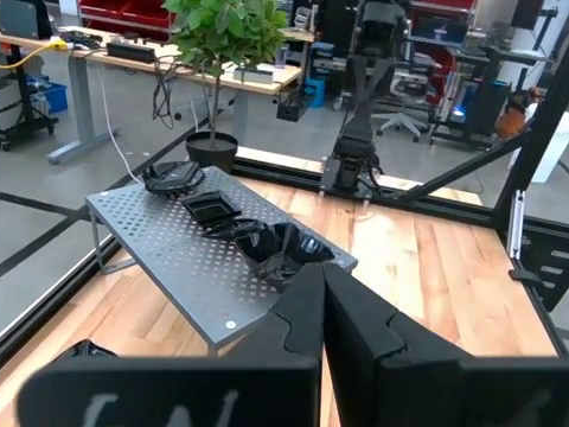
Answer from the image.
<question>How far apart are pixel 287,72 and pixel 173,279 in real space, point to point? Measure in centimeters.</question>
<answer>Around 210.5 centimeters, point to point.</answer>
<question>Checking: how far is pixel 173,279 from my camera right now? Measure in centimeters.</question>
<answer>It's 41.5 centimeters away.</answer>
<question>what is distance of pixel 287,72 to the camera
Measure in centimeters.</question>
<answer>230.7 centimeters or so.</answer>
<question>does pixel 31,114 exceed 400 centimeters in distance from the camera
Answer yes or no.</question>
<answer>No.</answer>
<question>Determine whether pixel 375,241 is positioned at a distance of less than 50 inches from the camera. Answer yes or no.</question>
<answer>Yes.</answer>
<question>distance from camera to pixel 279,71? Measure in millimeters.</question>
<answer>Looks like 2295 millimeters.</answer>
